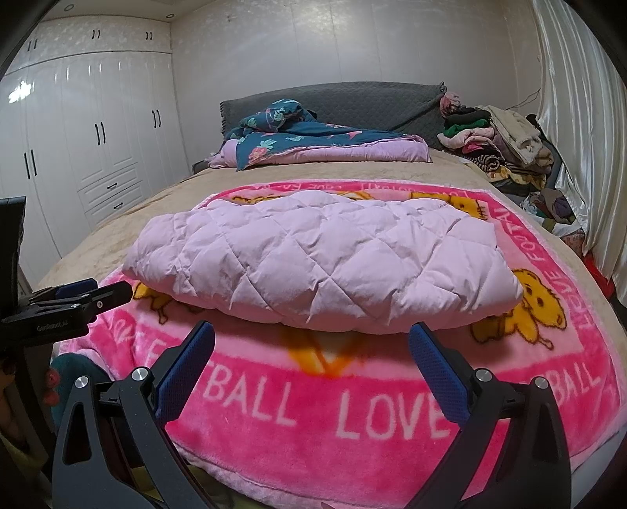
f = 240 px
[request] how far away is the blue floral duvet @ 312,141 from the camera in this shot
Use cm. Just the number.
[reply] 138.7
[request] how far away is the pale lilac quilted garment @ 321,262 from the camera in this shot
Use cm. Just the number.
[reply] 25.6
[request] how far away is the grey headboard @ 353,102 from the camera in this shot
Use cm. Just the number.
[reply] 179.3
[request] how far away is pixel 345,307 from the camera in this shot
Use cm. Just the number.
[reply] 23.5
